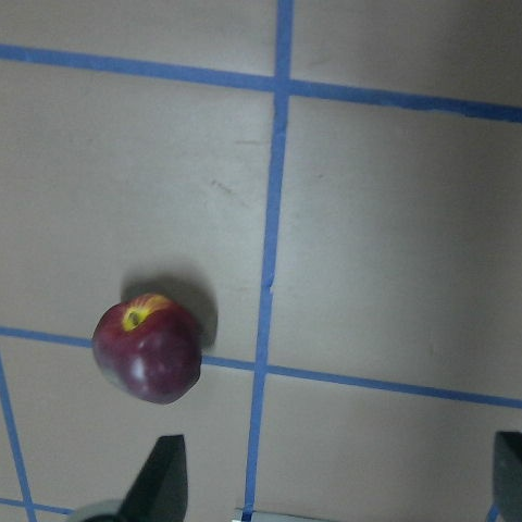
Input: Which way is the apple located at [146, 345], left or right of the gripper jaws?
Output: left
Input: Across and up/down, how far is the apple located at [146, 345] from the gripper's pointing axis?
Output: left 12.1 cm, down 2.3 cm
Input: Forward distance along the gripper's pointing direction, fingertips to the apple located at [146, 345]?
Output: about 19.4 cm
